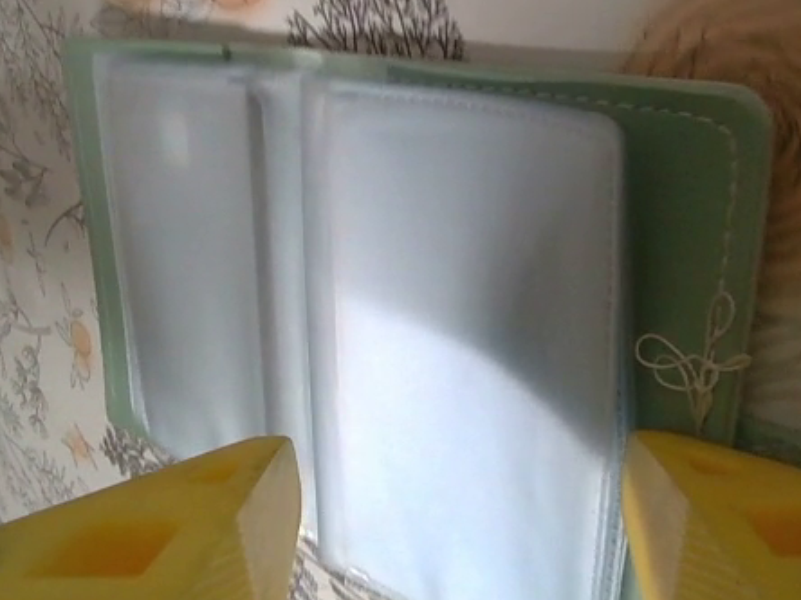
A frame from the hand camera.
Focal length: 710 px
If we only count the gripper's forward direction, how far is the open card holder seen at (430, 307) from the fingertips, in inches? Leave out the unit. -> 1
